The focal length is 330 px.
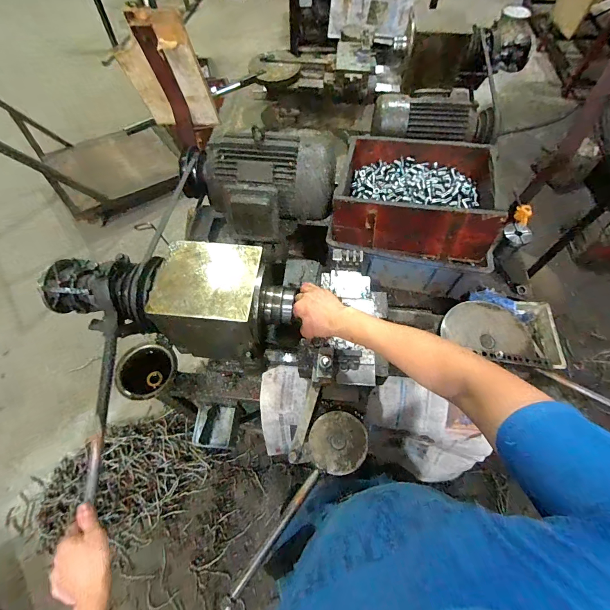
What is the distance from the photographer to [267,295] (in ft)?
1.971

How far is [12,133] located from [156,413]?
186.5cm

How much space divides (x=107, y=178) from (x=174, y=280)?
2.017 metres

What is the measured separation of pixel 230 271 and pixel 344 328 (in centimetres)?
22.6

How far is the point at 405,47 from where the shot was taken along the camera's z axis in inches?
43.26

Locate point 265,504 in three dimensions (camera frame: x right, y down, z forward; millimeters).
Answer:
(-155, 783, 1291)

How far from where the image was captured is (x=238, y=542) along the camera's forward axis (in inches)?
48.37

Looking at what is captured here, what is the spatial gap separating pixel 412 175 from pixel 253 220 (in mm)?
407

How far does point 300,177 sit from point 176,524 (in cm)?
131.6

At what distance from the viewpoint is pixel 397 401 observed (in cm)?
74.9

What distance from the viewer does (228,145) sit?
29.62 inches

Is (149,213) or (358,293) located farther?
(149,213)

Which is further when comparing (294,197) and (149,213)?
(149,213)

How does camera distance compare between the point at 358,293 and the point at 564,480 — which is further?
the point at 358,293

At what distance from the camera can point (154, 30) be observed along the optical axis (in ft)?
2.309

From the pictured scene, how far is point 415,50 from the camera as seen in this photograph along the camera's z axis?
1.072 m

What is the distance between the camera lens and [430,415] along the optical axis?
2.441 ft

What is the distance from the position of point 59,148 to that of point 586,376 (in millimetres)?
3208

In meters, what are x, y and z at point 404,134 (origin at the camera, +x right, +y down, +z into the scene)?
(0.285, -0.486, 0.938)

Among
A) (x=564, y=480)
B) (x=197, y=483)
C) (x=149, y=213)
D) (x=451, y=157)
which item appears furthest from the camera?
(x=149, y=213)

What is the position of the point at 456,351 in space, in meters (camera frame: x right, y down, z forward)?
(0.181, 0.055, 0.394)

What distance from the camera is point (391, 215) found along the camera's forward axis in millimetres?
711

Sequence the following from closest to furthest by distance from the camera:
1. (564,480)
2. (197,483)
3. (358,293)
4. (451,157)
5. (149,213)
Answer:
(564,480) < (358,293) < (451,157) < (197,483) < (149,213)
